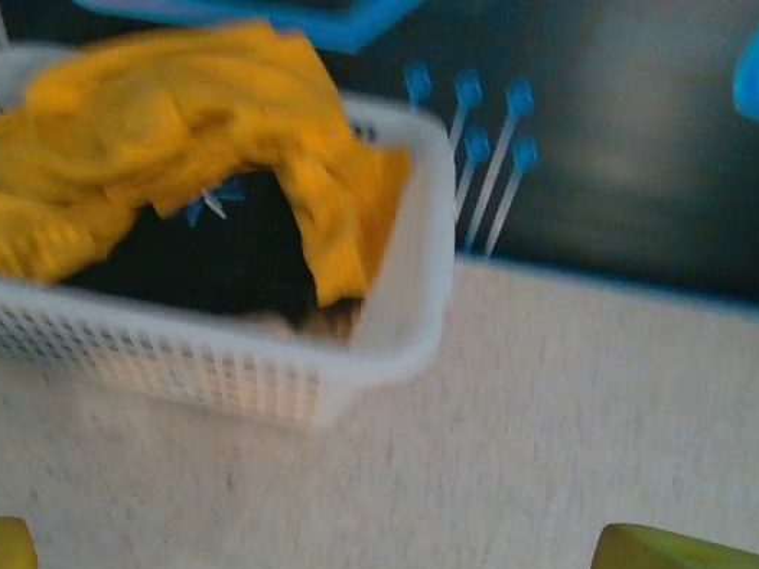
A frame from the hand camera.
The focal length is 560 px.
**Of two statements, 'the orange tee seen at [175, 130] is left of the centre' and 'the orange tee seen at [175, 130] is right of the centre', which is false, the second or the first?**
The second.

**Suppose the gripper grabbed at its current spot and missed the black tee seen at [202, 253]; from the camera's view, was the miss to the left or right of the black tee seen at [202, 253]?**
Right.

